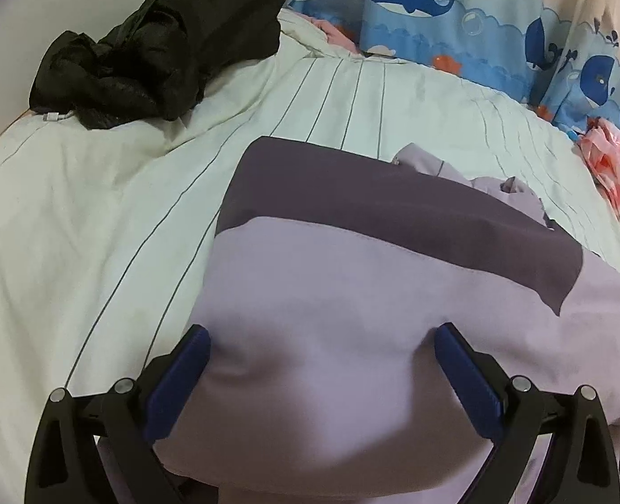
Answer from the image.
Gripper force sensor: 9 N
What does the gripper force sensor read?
The gripper force sensor reads 9 N.
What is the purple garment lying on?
A white striped bedspread
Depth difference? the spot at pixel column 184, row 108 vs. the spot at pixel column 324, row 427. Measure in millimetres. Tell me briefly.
by 233 mm
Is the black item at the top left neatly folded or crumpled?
It is crumpled.
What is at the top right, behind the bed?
Blue fabric with a whale pattern
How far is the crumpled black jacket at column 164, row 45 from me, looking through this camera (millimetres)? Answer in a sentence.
The crumpled black jacket at column 164, row 45 sits about 238 mm away.
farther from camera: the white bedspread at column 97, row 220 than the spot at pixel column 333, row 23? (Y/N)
N
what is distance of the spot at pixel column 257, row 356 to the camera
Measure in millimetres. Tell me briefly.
Close to 106 mm.
